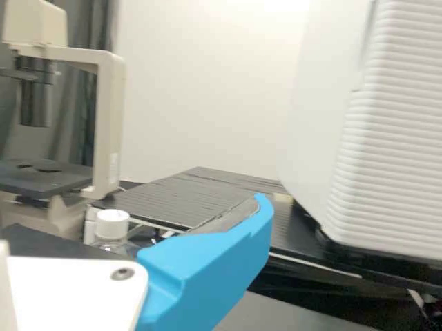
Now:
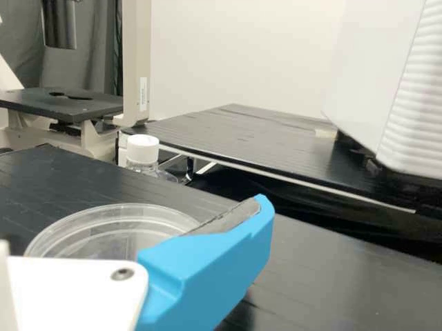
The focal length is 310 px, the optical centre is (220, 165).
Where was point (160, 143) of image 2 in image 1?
[129, 216]
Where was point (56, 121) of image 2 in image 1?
[23, 195]
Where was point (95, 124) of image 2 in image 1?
[64, 198]
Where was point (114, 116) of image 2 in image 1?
[84, 189]
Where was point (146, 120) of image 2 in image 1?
[115, 191]
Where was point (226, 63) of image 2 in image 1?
[191, 129]
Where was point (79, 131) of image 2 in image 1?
[46, 203]
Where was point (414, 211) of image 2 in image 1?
[360, 275]
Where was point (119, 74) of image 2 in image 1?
[86, 138]
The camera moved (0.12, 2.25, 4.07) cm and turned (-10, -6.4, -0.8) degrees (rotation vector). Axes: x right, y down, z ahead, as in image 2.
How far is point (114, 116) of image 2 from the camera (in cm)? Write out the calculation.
In image 1: (84, 189)
Lens distortion: small
Corrected for the turn = (84, 189) rotated by (10, 6.4, 0.8) degrees = (123, 133)
Parallax in y = 133 - 116 = 17 px
Pixels from centre = 133 - 165 = -32 px
Depth = (focal length * move down - pixels from centre * move ahead) / parallax = (310 * 2.25 - (-32) * 4.07) / 17 = (697.5 - (-130.24)) / 17 = 827.74 / 17 = 48.7 cm
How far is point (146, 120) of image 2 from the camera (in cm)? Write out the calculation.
In image 1: (115, 191)
Lens distortion: small
Corrected for the turn = (115, 191) rotated by (10, 6.4, 0.8) degrees = (152, 136)
Parallax in y = 136 - 120 = 16 px
Pixels from centre = 136 - 165 = -29 px
Depth = (focal length * move down - pixels from centre * move ahead) / parallax = (310 * 2.25 - (-29) * 4.07) / 16 = (697.5 - (-118.03)) / 16 = 815.53 / 16 = 51.0 cm
